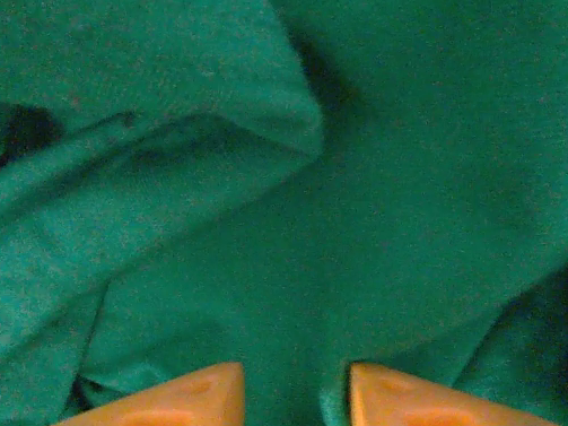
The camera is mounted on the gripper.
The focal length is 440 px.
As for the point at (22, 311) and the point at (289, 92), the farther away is the point at (22, 311).
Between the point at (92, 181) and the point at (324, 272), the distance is 48 millimeters.
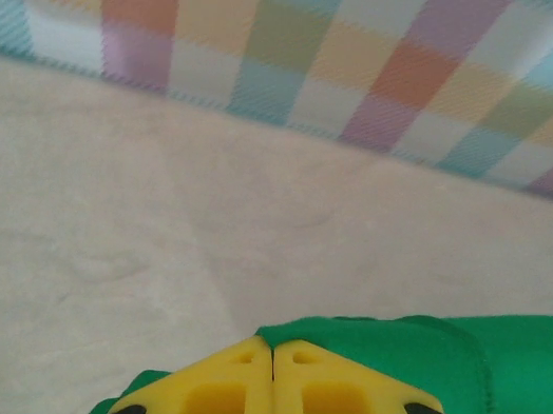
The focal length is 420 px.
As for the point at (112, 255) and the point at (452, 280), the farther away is the point at (452, 280).
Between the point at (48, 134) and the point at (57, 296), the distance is 198 millimeters.
